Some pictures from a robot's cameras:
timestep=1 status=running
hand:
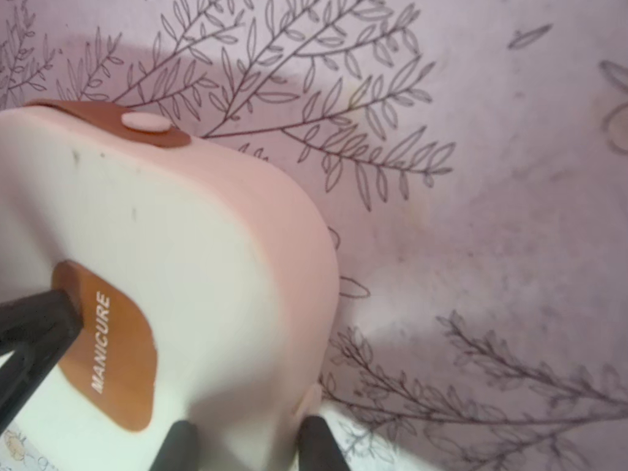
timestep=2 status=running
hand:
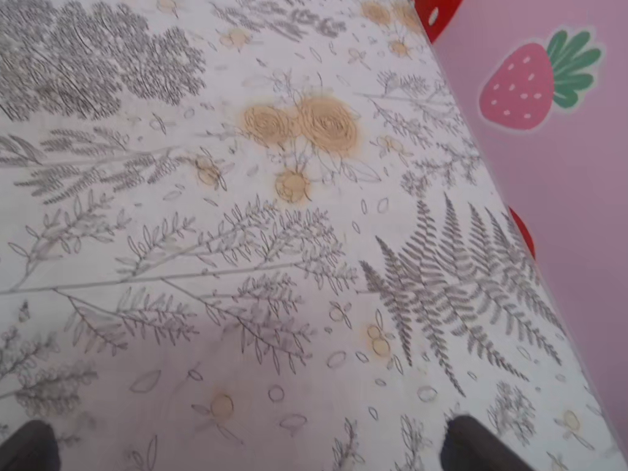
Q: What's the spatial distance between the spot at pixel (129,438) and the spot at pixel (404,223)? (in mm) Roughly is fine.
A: 174 mm
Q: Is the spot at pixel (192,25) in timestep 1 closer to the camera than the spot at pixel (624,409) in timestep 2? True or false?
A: true
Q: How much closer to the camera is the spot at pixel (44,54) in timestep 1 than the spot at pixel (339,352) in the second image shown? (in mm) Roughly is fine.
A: 71 mm
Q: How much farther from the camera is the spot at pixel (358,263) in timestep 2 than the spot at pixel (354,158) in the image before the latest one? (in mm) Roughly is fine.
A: 128 mm
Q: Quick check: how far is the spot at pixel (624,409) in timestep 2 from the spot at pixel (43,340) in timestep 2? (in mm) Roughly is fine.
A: 315 mm
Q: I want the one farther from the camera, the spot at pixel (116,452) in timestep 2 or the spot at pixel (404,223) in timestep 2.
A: the spot at pixel (404,223) in timestep 2
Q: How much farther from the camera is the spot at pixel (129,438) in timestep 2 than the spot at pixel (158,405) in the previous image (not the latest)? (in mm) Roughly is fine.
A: 34 mm
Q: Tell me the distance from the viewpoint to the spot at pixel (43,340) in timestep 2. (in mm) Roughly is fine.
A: 135 mm
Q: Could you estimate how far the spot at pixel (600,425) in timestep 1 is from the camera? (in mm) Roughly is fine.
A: 87 mm
